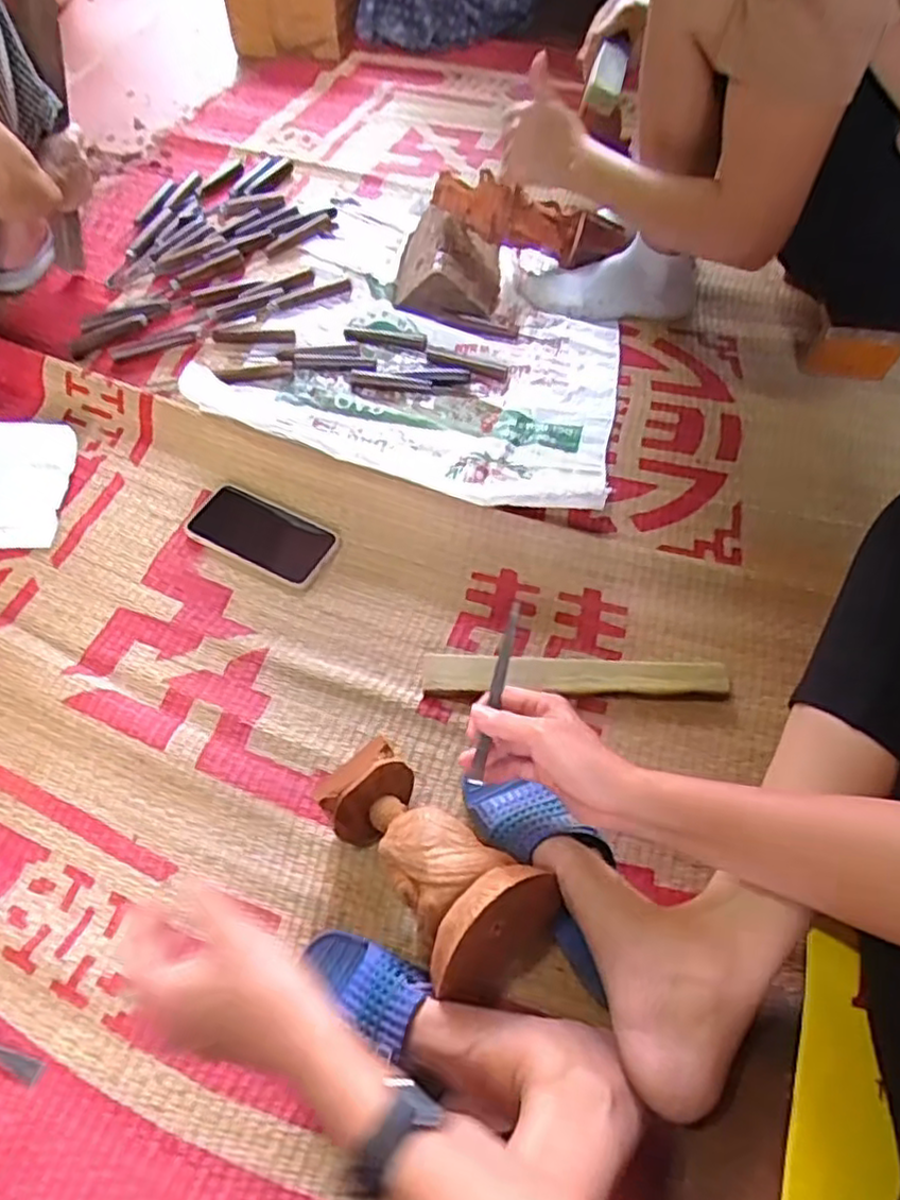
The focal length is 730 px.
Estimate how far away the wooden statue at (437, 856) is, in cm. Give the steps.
Endpoints: (325, 777), (530, 968)
Actual size ≈ 21.5 cm
Size in the image = √((530 − 325)² + (968 − 777)²) = 280 px
Distance = focal length × actual size ÷ size in the image = 730 × 21.5 ÷ 280 = 56.1 cm
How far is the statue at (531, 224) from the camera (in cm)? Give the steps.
Endpoints: (437, 179), (620, 251)
Actual size ≈ 27.2 cm
Size in the image = √((620 − 437)² + (251 − 179)²) = 197 px
Distance = focal length × actual size ÷ size in the image = 730 × 27.2 ÷ 197 = 100.8 cm
